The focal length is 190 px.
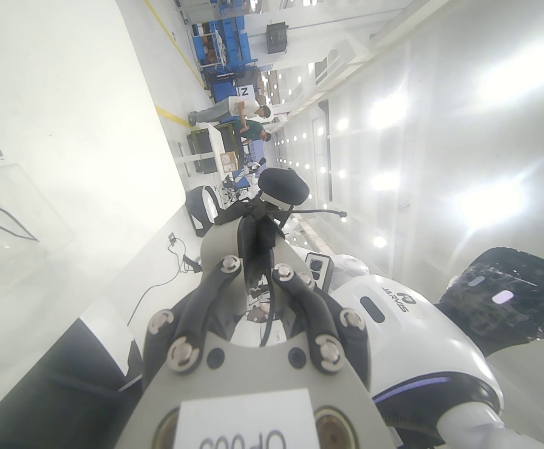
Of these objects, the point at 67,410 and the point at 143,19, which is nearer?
the point at 67,410

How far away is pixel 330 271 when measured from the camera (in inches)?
10.45

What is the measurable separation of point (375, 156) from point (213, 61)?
4.91 metres

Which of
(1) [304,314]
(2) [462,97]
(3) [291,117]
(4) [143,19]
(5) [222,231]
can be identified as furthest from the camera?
(3) [291,117]

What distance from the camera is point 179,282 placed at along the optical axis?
1.91m

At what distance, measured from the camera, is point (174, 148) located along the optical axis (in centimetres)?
244.1

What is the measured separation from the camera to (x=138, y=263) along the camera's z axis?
1.39 metres

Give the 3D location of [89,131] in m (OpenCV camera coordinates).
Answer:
(-0.313, -0.167, 0.347)

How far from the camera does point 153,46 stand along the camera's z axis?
8.016ft

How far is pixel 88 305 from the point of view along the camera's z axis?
277 millimetres

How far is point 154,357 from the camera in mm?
64

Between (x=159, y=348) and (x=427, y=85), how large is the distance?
5.75 m

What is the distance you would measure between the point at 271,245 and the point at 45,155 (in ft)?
1.17

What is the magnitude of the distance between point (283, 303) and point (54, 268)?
31.8cm

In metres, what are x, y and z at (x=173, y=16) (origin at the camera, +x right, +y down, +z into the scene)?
(-1.674, -3.908, 3.594)

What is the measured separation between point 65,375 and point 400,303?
87.4 cm

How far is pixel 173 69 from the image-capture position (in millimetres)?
3060

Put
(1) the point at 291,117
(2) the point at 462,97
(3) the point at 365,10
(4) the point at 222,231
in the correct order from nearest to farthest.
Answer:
(4) the point at 222,231 < (2) the point at 462,97 < (3) the point at 365,10 < (1) the point at 291,117

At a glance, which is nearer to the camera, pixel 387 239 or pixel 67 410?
pixel 67 410

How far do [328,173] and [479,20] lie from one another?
4064mm

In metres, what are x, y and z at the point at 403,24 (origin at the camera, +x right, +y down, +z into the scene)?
(2.927, -4.101, 3.925)

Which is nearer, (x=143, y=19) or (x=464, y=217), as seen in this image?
(x=143, y=19)

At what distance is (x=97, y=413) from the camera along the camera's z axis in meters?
0.53
